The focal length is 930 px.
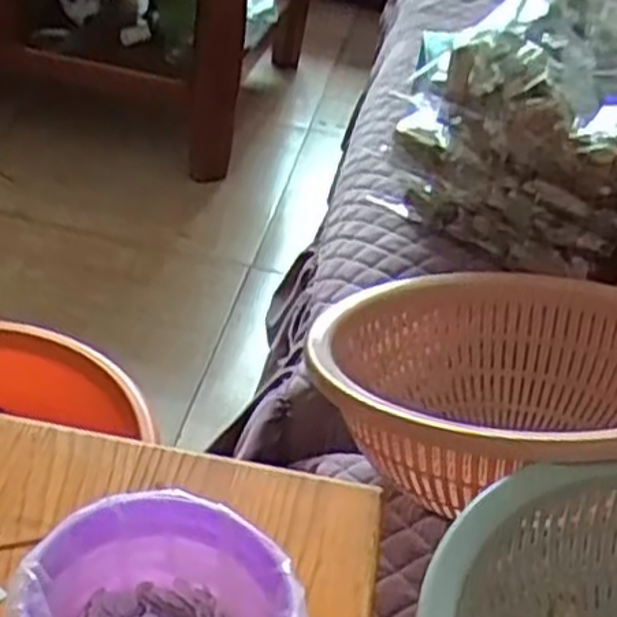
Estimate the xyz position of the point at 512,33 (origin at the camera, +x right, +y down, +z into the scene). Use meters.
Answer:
(0.171, -0.230, 0.816)

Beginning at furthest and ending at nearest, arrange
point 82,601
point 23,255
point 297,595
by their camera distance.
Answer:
point 23,255, point 82,601, point 297,595

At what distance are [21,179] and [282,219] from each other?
48.7cm

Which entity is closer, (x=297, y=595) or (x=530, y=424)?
(x=297, y=595)

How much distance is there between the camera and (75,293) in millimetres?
1394

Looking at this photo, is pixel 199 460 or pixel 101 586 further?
pixel 199 460

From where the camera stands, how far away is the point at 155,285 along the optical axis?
146.9cm

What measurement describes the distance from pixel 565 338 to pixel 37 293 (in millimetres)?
887

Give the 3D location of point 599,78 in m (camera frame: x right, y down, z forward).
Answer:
(0.242, -0.190, 0.807)

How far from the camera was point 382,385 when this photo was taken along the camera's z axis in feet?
2.479

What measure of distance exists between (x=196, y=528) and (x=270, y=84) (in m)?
1.728

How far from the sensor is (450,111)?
82.3 cm

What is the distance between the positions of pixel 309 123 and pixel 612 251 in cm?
132.6

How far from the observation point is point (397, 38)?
134.4cm

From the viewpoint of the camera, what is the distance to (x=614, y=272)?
2.671 feet

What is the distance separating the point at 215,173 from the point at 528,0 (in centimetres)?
95.9

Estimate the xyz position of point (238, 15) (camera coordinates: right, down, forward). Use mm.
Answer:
(-116, -479, 1566)

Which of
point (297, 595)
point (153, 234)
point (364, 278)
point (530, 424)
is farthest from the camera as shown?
point (153, 234)

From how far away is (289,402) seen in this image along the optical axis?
75.5 cm

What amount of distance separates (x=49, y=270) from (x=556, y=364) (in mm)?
884

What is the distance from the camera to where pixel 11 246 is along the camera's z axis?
1412 mm

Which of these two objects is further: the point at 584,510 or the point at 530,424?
the point at 530,424

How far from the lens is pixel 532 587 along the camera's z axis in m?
0.578
